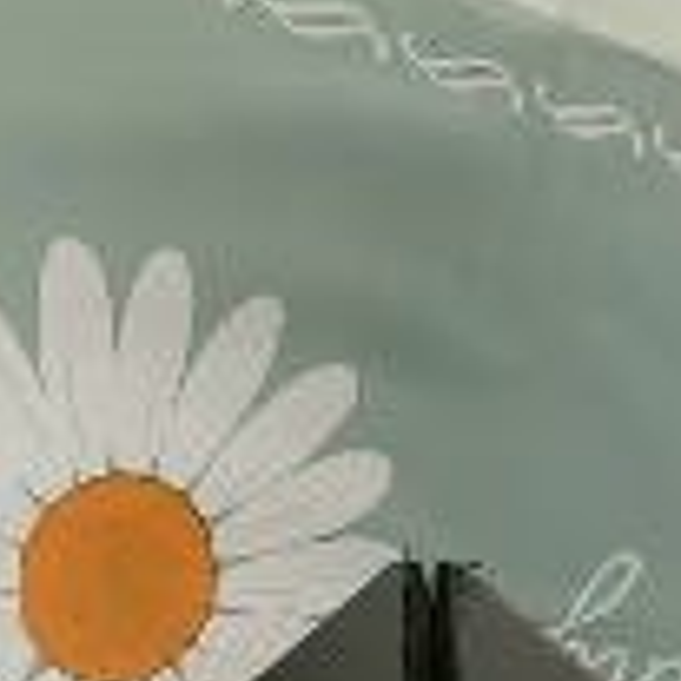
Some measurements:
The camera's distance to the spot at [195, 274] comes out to 298 millimeters.
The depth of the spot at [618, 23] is 353 millimeters.
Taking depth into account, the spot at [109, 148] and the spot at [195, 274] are 28 millimeters apart.
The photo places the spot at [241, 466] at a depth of 301 millimeters.
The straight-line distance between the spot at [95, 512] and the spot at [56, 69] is 79 millimeters.
